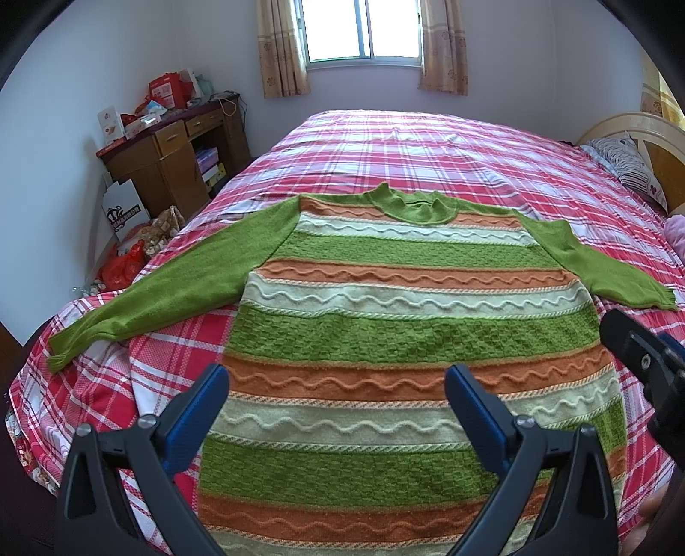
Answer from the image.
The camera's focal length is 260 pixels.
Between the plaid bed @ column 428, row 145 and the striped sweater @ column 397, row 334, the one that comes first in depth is the striped sweater.
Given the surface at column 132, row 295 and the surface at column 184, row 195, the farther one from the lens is the surface at column 184, row 195.
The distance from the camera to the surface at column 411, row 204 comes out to 35 cm.
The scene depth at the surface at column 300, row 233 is 30 cm.
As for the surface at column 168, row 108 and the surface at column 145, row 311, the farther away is the surface at column 168, row 108.
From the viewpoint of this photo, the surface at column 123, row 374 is 19 cm away.
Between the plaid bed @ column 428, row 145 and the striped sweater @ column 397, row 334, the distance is 59 cm.
